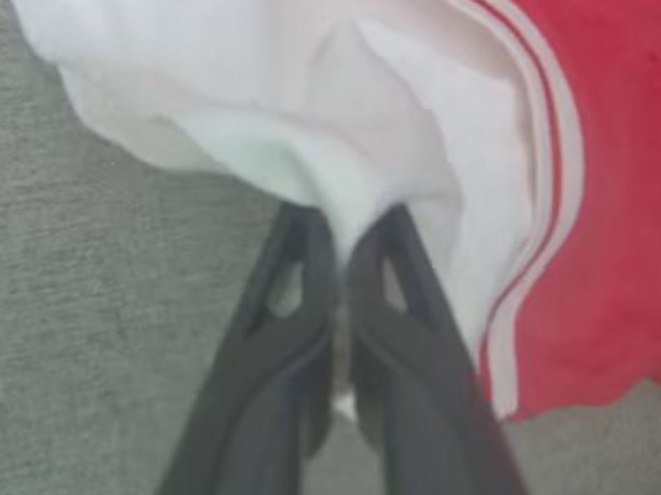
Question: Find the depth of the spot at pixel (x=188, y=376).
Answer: Around 174 millimetres.

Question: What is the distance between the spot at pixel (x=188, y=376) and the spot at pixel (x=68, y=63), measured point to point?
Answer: Around 67 millimetres.

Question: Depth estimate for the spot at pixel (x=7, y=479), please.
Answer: Around 167 millimetres.

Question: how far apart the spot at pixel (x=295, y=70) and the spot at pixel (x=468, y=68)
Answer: Around 36 millimetres.

